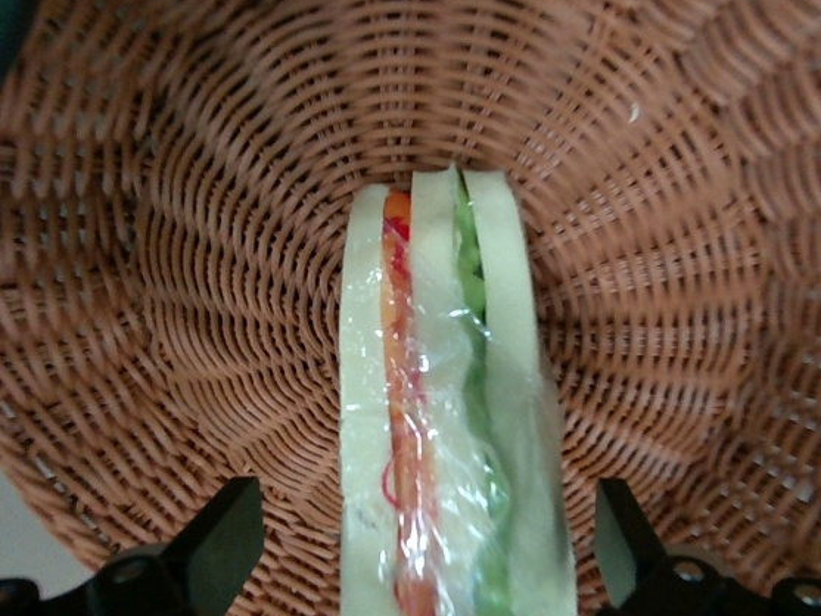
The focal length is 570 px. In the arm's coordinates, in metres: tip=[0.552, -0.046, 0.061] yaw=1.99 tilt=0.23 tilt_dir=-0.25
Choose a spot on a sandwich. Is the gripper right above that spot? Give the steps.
Sandwich: pixel (442, 429)
Where the gripper would land: (433, 486)
Gap right in the image ≈ 0.009 m
Gap up in the image ≈ 0.034 m
Image right, in the arm's axes = (cos(yaw), sin(yaw)) = (cos(1.99), sin(1.99)) = (-0.407, 0.913)
Image up, in the arm's axes = (-sin(yaw), cos(yaw)) = (-0.913, -0.407)
Move = gap right × image right + gap up × image up = 0.009 × (-0.407, 0.913) + 0.034 × (-0.913, -0.407) = (-0.035, -0.006) m
Target = tip + move = (0.552, -0.046) + (-0.035, -0.006) = (0.517, -0.052) m
Distance to move = √((-0.035)² + (-0.006)²) = 0.036 m
Lined up (within 0.02 m)? 0.036 ≥ 0.02, so no
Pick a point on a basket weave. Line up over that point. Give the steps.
Basket weave: pixel (694, 238)
Where the gripper would land: (433, 486)
Gap right in the image ≈ 0.073 m
Gap up in the image ≈ 0.064 m
Image right, in the arm's axes = (cos(yaw), sin(yaw)) = (cos(1.99), sin(1.99)) = (-0.407, 0.913)
Image up, in the arm's axes = (-sin(yaw), cos(yaw)) = (-0.913, -0.407)
Move = gap right × image right + gap up × image up = 0.073 × (-0.407, 0.913) + 0.064 × (-0.913, -0.407) = (-0.088, 0.041) m
Target = tip + move = (0.552, -0.046) + (-0.088, 0.041) = (0.464, -0.005) m
Distance to move = √((-0.088)² + 0.041²) = 0.097 m
Lined up before moving (within 0.02 m)? 0.097 ≥ 0.02, so no
